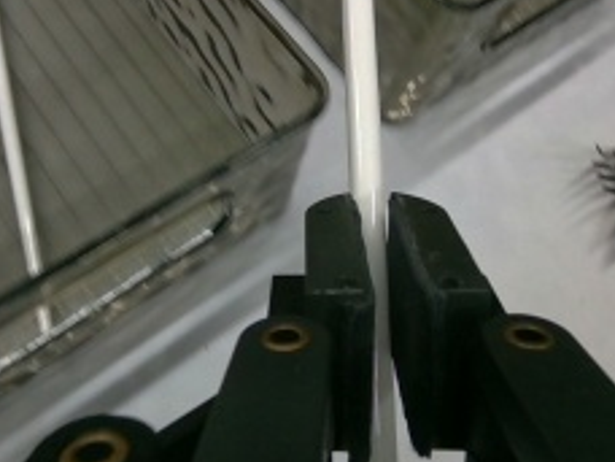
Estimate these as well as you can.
Input: I'd like to know which is nearer the camera: point (130, 117) or the thin white stick at (360, 82).
Output: The thin white stick at (360, 82)
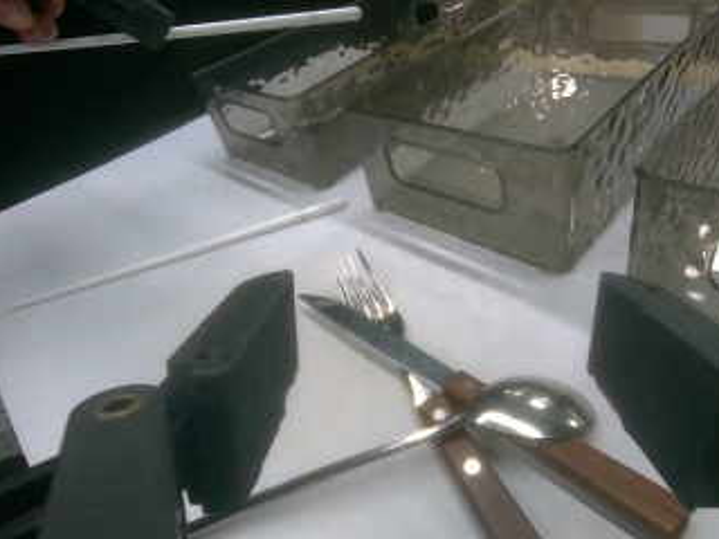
Input: I'd like to know which is nearer the camera: the knife at (396, 346) or the spoon at (531, 405).
Output: The spoon
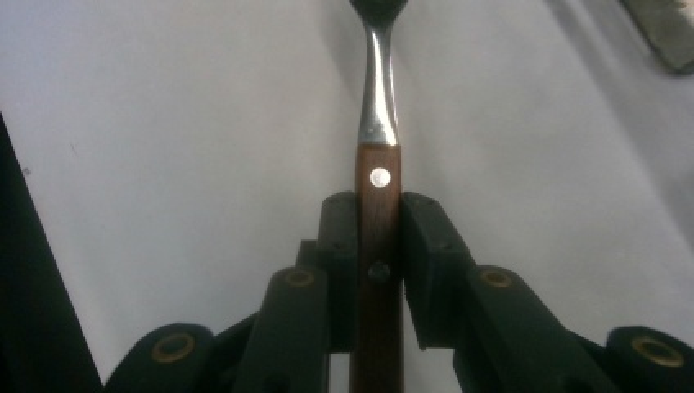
Input: I'd like to know which is nearer the camera: the fork at (377, 174) or point (447, 22).
Output: The fork at (377, 174)
